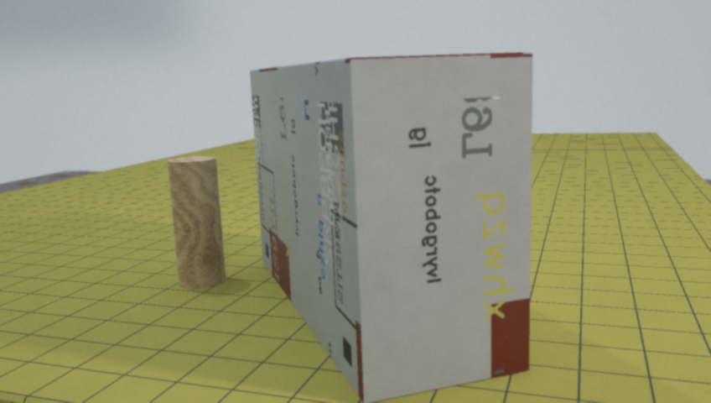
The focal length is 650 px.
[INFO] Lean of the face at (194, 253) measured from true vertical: 0 deg
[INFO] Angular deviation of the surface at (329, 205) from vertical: 0 deg
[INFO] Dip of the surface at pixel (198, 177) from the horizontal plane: 90 deg
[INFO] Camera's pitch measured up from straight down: 79 deg
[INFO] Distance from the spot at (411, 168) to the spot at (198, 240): 0.217 metres
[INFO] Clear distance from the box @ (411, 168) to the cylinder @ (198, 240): 0.031 metres
